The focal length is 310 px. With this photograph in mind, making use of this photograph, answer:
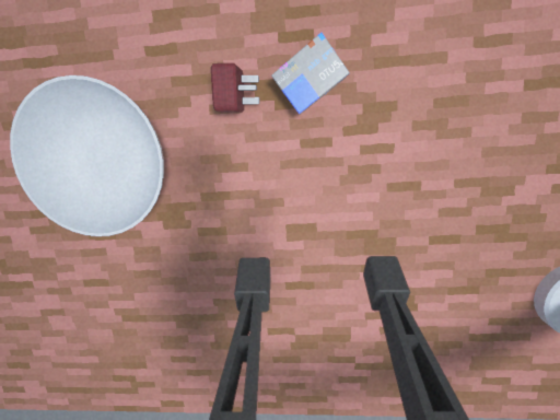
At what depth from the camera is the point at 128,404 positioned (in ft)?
1.546

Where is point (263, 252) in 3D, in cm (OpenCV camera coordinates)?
(-2.1, 5.3, 39.1)

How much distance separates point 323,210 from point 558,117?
26.2 centimetres

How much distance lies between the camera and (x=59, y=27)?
1.129 feet

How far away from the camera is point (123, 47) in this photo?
13.54 inches

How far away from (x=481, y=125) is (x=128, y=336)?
51.8cm

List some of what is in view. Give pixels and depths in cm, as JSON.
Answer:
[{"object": "plug", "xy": [231, 88], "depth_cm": 30.4}, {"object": "box", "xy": [311, 73], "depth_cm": 30.4}, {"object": "bowl", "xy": [86, 155], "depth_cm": 37.4}]

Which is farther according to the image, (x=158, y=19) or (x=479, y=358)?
(x=479, y=358)

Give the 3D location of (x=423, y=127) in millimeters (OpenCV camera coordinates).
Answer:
(156, -90, 338)

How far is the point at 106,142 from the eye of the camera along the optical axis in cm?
36.8

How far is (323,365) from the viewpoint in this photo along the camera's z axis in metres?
0.425

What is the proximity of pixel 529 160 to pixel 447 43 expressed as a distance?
0.154 m

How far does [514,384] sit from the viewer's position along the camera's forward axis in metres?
0.408

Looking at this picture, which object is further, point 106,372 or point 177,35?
point 106,372

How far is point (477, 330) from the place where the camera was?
0.393 m

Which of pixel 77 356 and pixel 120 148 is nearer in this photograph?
pixel 120 148

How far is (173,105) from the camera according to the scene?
0.355 metres

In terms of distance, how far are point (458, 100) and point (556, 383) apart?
1.267 ft
